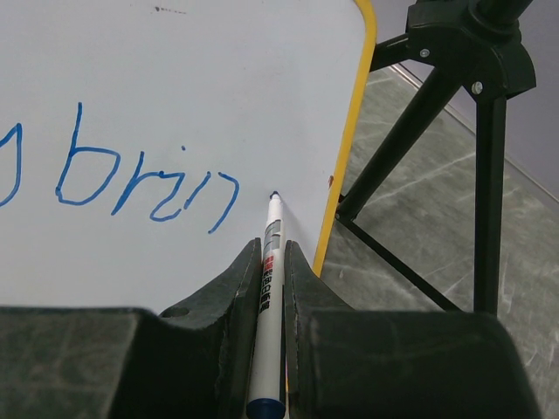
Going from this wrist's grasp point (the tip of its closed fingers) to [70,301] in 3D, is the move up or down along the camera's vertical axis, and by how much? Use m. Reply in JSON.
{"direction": "down", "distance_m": 0.043}

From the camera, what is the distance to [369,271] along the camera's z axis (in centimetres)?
33.9

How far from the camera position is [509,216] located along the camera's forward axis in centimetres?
39.6

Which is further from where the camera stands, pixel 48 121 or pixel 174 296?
pixel 174 296

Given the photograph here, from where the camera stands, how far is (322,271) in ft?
1.087

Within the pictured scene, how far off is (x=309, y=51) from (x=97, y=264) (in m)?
0.181

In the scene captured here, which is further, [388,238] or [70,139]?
[388,238]

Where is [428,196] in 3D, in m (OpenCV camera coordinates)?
(0.161, -0.013, 0.388)

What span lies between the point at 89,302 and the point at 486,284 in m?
0.251

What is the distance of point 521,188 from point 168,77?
0.425 metres

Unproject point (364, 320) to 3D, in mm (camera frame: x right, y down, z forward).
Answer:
(8, 11, 33)

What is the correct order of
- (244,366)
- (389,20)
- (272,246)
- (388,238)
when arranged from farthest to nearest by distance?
(389,20) → (388,238) → (272,246) → (244,366)

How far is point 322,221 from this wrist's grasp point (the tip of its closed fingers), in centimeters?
6.9

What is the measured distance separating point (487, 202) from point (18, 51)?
26.0cm

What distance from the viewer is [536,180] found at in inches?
16.64

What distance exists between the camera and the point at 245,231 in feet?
0.699

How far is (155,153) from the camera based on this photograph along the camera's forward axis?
19.5cm

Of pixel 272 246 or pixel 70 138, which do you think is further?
pixel 70 138

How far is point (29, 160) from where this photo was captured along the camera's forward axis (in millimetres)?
193

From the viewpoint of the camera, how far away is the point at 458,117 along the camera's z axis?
1.482 feet

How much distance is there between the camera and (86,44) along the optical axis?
0.175 meters

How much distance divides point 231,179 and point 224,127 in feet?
0.099

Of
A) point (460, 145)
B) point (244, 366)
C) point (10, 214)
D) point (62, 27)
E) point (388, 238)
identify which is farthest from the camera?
point (460, 145)

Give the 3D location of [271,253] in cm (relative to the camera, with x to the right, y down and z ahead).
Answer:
(-0.6, 1.9, 14.1)

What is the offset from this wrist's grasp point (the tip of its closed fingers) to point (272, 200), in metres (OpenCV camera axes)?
(-0.003, -0.023, 0.045)

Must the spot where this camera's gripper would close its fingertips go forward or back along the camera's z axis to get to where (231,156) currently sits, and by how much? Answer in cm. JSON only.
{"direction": "forward", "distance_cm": 4.8}

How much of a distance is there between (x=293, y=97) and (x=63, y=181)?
0.142 m
